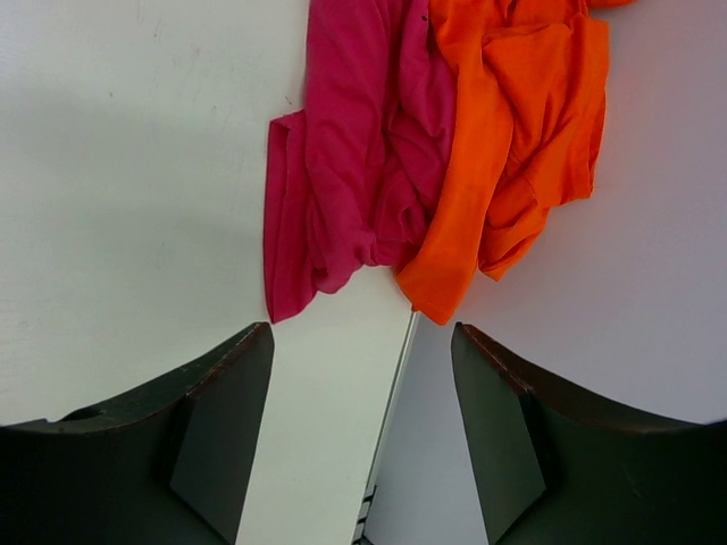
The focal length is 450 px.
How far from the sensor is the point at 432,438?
489mm

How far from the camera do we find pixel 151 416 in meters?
0.07

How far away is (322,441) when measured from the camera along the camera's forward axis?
41.4cm

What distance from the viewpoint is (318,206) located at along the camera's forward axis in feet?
1.05

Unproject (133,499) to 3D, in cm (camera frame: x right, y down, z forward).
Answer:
(-3.2, 3.2, 6.3)

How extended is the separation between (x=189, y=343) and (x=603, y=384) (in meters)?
0.34

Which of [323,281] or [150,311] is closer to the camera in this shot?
[150,311]

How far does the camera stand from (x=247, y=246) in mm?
312

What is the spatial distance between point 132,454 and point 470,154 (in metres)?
0.30

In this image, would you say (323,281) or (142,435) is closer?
(142,435)

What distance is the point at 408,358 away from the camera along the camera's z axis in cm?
49.5

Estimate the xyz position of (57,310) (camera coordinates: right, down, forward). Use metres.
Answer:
(-0.168, 0.022, 0.246)

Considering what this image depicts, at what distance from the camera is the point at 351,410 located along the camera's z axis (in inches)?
16.95

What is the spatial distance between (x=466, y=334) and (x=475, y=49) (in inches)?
10.04

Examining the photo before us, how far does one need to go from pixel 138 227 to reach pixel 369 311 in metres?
0.21

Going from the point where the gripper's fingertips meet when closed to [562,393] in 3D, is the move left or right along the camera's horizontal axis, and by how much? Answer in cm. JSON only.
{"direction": "right", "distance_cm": 3.9}

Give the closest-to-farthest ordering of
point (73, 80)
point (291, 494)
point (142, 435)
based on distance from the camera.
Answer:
point (142, 435) → point (73, 80) → point (291, 494)

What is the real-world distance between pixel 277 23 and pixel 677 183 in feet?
1.06

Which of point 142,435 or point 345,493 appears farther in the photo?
point 345,493

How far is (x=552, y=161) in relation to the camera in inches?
13.93

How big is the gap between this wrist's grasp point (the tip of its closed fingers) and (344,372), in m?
0.27

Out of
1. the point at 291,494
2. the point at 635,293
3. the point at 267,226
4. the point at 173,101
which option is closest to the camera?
the point at 173,101

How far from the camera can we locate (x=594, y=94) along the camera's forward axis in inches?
14.62

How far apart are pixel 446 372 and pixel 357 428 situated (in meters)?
0.11

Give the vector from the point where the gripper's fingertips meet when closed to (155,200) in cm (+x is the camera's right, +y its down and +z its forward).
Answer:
(-12.1, -6.2, 11.5)

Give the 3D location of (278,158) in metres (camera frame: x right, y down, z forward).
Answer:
(-0.055, -0.076, 0.304)

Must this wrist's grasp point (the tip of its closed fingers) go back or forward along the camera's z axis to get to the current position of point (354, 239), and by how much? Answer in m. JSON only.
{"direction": "forward", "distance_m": 0.168}
